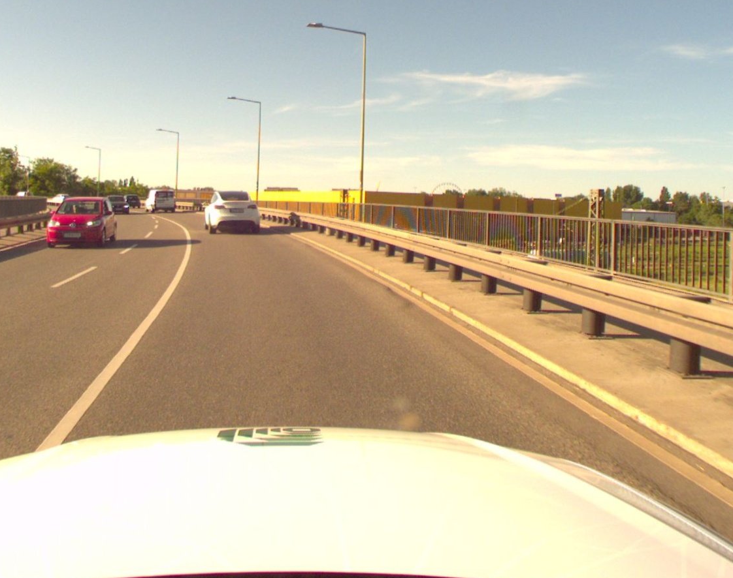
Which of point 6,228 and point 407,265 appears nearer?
point 407,265

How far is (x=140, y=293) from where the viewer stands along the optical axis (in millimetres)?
9168

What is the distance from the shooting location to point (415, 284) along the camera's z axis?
32.7 feet

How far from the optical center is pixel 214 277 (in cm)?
1087

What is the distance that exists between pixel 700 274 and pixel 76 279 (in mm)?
9407

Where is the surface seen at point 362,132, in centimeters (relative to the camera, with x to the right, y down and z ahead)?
(-28, -676, 2751)

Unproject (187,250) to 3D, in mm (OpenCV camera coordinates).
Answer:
(-4676, -944, 15847)

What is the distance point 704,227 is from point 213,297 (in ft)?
22.1

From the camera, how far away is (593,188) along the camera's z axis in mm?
25977

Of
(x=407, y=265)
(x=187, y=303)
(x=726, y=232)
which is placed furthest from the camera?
(x=407, y=265)

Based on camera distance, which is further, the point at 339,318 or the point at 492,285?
the point at 492,285

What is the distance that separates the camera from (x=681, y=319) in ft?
16.9

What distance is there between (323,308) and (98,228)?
40.2 ft

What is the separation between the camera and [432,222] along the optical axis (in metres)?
19.7

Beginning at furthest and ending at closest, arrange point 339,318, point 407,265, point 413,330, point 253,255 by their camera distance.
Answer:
point 253,255
point 407,265
point 339,318
point 413,330

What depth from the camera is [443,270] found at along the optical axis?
38.3ft

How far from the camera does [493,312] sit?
786 centimetres

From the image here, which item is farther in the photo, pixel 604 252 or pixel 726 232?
pixel 604 252

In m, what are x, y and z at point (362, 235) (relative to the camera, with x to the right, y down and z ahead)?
(-0.23, -1.43, 17.14)

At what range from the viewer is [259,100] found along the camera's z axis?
46079mm

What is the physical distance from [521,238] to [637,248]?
3872 mm

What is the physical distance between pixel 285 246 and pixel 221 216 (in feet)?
19.7

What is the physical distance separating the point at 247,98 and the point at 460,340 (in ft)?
141
